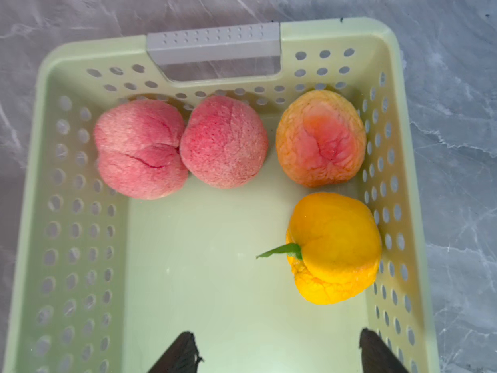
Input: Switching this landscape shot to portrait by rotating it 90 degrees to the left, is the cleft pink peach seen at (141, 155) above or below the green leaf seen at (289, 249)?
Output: below
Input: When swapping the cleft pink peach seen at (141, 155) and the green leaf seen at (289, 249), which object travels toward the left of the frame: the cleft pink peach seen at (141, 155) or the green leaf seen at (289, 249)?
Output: the green leaf
